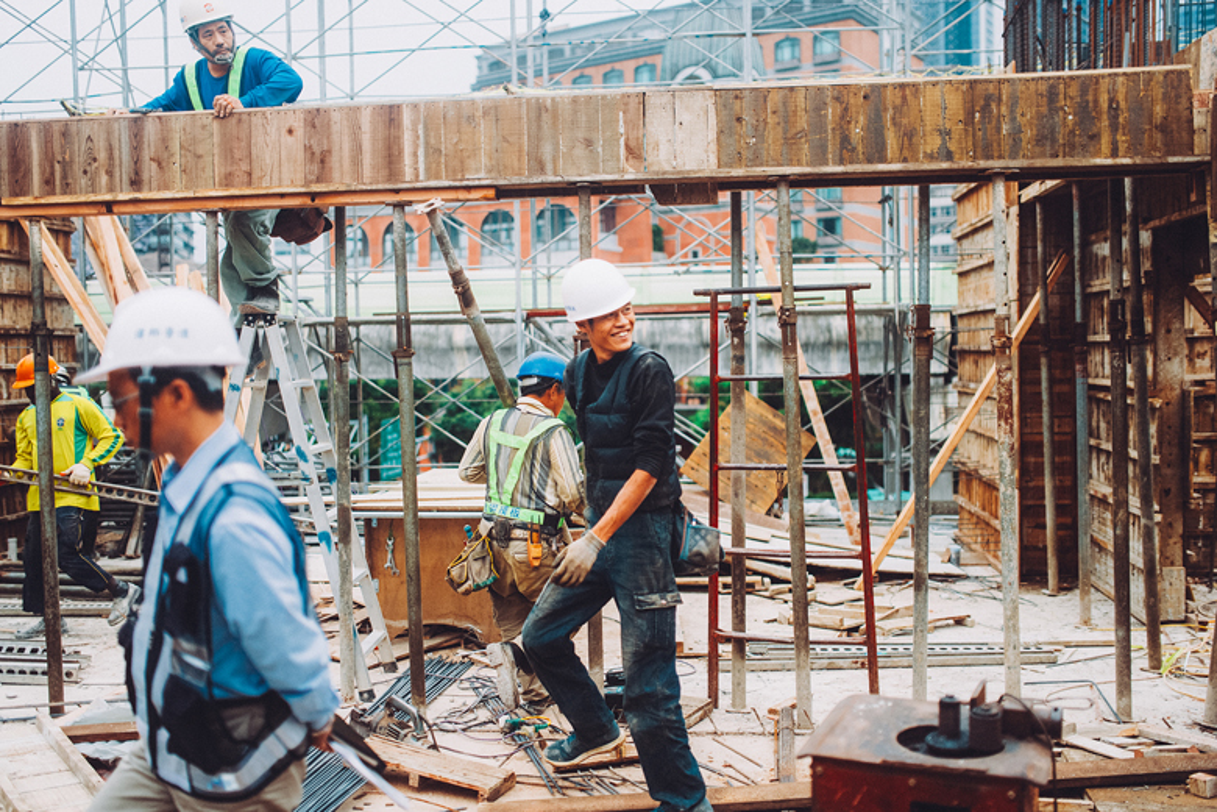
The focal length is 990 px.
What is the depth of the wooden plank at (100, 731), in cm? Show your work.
Edges: (64, 734), (137, 730)
Real span ≈ 36.5 cm
Span in the image = √((137 − 64)² + (734 − 730)²) = 73 px
Distance from the camera = focal length × real span ÷ span in the image = 990 × 36.5 ÷ 73 = 495.0 cm
